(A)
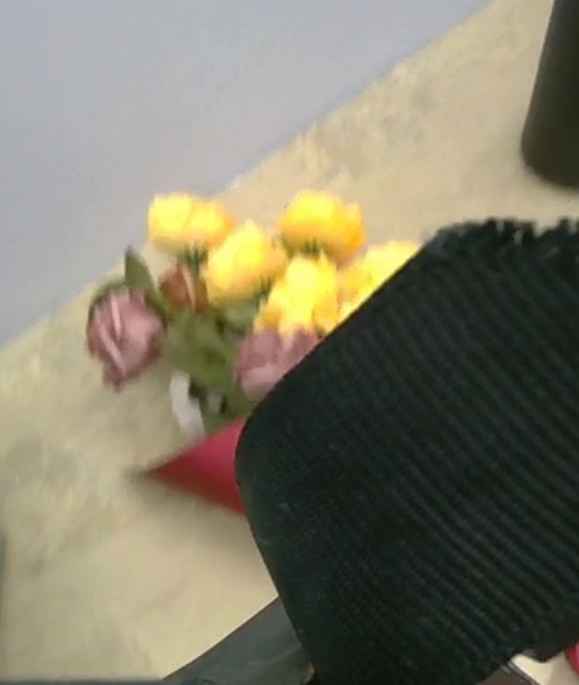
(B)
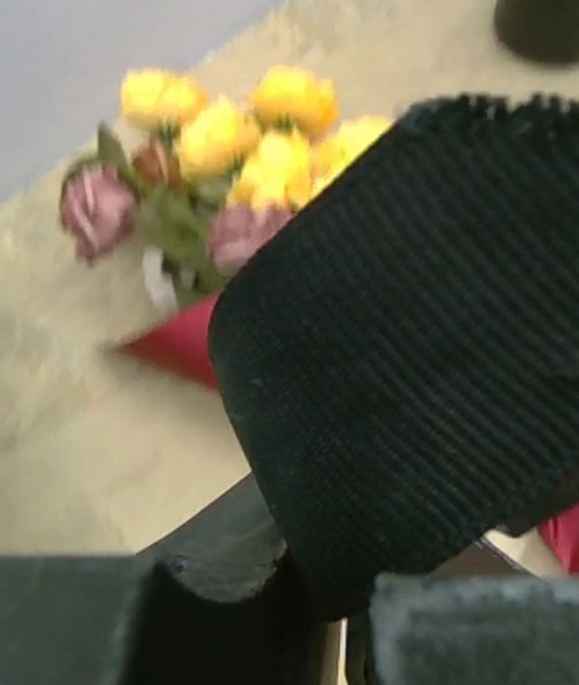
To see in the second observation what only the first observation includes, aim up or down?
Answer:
up
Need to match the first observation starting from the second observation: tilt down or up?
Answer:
up
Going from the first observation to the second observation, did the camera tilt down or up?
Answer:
down
